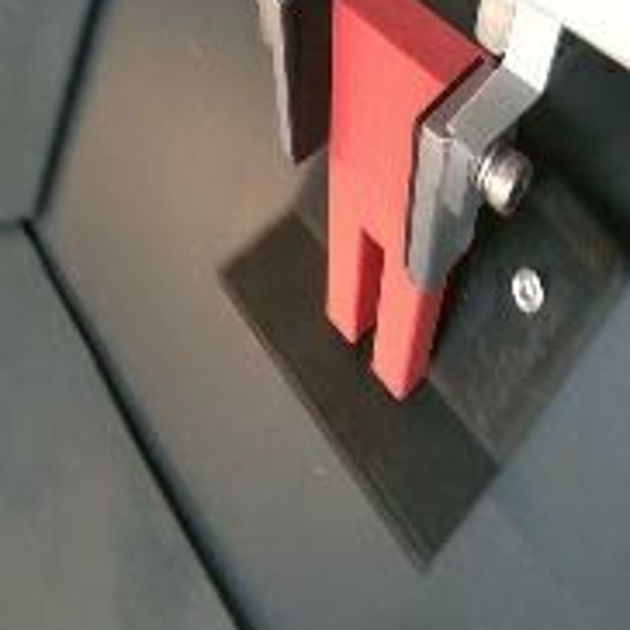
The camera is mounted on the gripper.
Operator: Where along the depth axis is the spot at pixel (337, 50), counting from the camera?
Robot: about 0.136 m
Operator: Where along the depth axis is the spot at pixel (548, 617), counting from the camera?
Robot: about 0.195 m
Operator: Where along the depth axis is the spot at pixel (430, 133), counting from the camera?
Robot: about 0.104 m
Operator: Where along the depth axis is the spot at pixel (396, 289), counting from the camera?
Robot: about 0.166 m
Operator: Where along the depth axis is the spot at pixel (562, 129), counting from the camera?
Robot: about 0.178 m
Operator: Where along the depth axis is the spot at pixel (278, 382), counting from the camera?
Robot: about 0.262 m
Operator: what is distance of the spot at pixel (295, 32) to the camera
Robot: about 0.131 m
